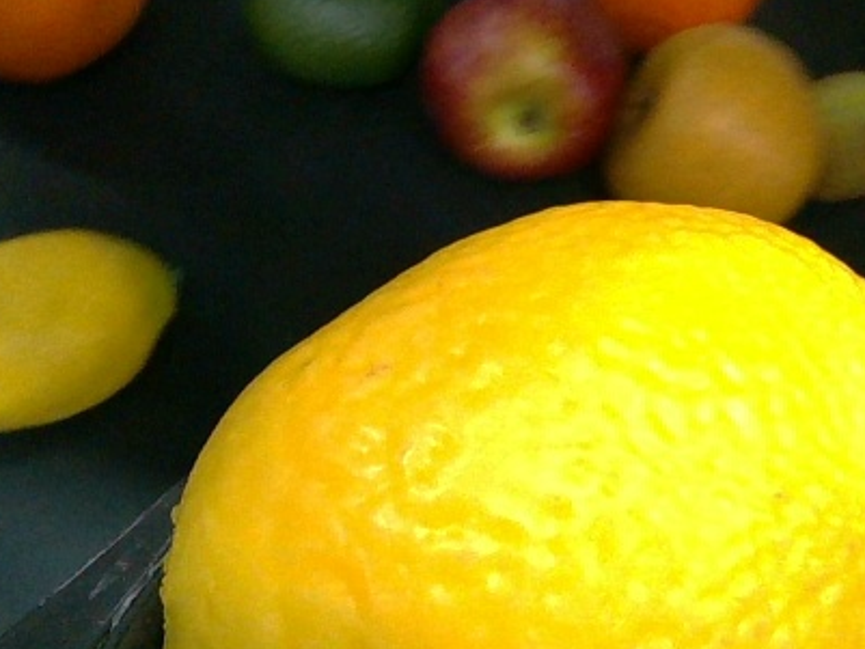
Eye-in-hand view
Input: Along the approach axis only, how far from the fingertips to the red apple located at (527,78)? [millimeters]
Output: about 241 millimeters
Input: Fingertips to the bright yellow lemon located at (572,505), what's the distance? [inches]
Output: about 1.5 inches
